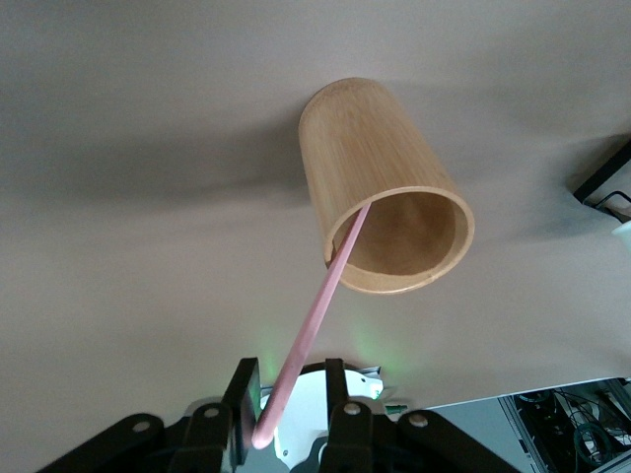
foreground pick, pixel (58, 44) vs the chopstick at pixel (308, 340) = The chopstick at pixel (308, 340).
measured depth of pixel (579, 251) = 44.1 cm.
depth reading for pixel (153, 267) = 35.8 cm.
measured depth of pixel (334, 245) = 20.0 cm.
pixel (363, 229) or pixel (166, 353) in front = Pixel (363, 229).
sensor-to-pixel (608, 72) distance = 28.4 cm.
